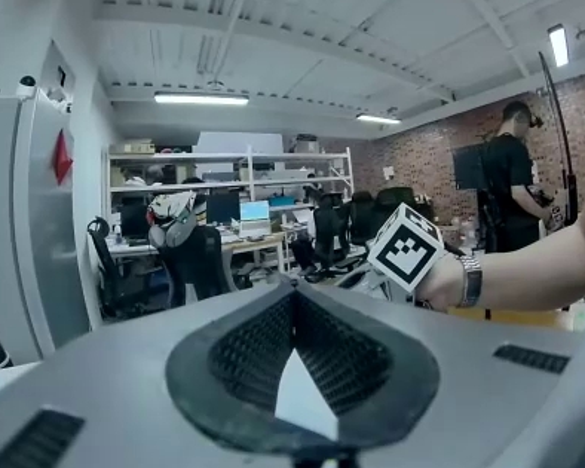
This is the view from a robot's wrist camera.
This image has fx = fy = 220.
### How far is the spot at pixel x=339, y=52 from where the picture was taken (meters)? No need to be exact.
2.0 metres

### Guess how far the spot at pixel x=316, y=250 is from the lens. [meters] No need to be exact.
2.7 metres

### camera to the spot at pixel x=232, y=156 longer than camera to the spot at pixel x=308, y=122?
no

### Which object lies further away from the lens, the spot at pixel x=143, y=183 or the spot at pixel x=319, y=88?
the spot at pixel x=319, y=88

